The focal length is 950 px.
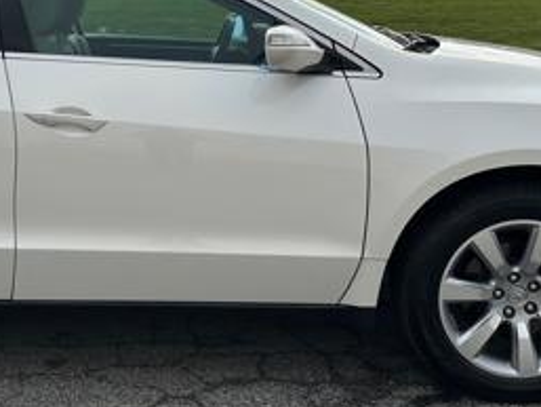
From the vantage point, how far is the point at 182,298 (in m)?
3.39

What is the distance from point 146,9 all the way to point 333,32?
0.70m

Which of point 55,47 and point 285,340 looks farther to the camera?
point 285,340

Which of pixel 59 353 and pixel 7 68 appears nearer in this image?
pixel 7 68

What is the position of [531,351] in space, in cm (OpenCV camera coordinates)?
(88, 49, 354)

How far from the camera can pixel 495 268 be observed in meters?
3.48

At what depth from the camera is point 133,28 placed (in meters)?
3.45

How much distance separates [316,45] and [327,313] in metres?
0.97

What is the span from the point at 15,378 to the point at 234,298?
2.97 ft

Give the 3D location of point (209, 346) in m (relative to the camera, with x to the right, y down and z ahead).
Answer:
(-0.25, 0.57, 3.96)

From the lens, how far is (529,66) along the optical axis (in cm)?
363

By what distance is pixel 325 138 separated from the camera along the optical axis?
328 centimetres

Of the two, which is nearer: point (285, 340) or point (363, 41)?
point (363, 41)

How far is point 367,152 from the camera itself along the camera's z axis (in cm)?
330

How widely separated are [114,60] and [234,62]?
424 millimetres

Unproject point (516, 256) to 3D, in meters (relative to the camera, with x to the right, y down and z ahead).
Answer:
(0.84, 0.17, 3.53)

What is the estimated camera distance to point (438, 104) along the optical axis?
336cm

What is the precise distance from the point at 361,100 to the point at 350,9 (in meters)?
17.0

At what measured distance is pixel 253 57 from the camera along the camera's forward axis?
3.35m

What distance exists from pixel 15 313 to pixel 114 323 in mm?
458

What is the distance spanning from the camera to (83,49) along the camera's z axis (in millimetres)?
3296
